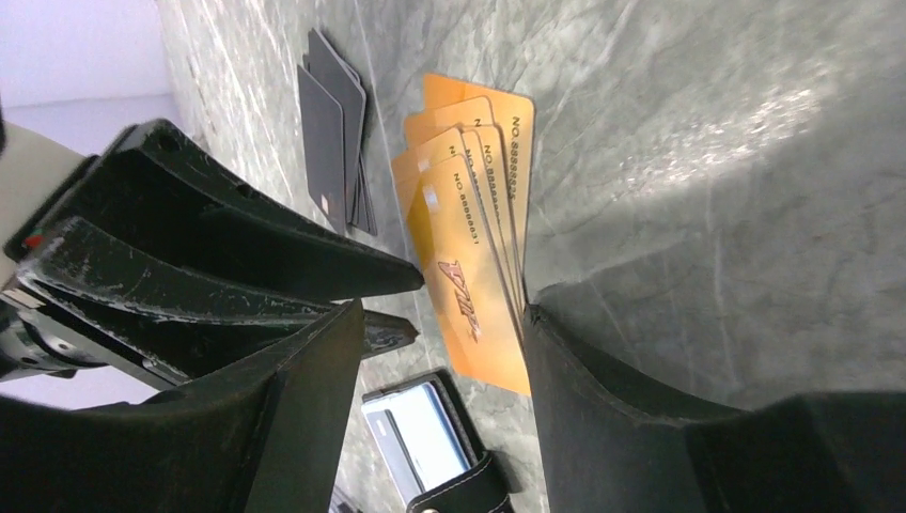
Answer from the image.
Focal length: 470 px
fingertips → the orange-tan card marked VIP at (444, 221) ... 38 mm
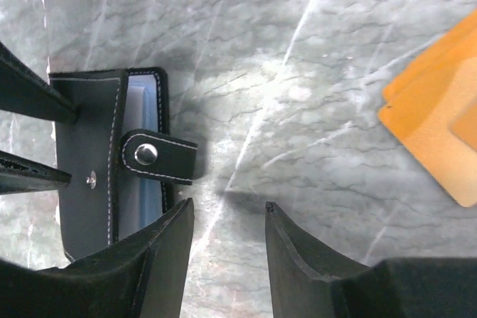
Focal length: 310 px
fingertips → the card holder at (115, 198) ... 51 mm
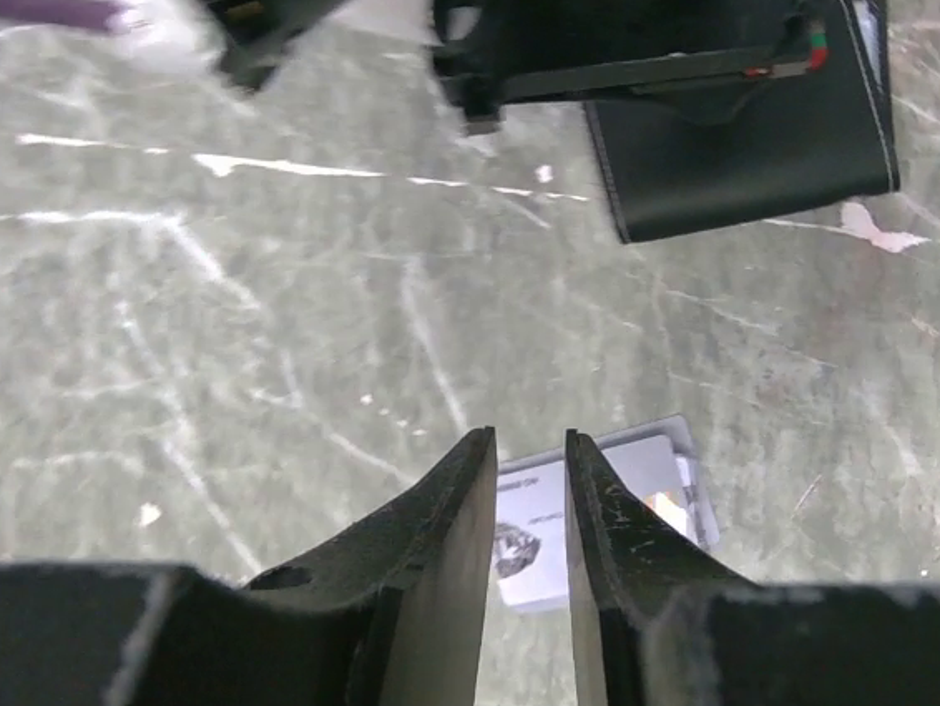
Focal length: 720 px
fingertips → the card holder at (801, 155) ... 176 mm
